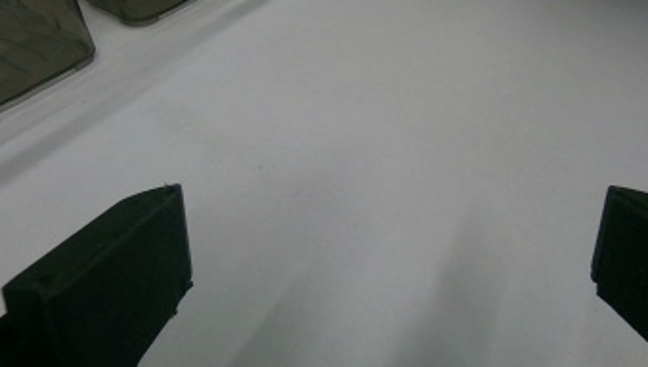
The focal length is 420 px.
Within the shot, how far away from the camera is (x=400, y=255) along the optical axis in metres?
0.145

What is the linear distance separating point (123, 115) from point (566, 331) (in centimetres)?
18.4

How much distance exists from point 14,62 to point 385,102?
0.150 meters

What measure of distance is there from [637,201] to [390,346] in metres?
0.080

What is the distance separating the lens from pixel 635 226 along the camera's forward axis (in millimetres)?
69

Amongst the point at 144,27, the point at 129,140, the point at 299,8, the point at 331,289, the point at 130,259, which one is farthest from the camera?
the point at 299,8

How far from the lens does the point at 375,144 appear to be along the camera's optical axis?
176 millimetres

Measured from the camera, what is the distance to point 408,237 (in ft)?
0.490

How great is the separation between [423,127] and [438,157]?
0.018 metres

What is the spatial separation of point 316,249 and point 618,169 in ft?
0.473

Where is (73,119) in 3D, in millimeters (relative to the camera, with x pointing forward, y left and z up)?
(171, 99, 26)

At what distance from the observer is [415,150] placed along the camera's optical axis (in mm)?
176

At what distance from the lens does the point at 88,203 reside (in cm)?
14.9

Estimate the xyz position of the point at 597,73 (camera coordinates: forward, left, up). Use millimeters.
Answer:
(224, -157, 63)

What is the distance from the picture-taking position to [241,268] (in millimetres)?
138

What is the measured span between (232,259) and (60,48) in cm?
11.9

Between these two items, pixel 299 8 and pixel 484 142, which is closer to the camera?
pixel 484 142

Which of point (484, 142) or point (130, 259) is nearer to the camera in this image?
point (130, 259)

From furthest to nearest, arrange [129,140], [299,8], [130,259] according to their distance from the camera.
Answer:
[299,8], [129,140], [130,259]

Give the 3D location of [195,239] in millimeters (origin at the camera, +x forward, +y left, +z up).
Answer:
(143, 43, -19)

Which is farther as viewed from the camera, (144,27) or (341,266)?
(144,27)

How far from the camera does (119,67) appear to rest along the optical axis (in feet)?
0.631

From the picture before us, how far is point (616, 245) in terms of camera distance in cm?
7.4
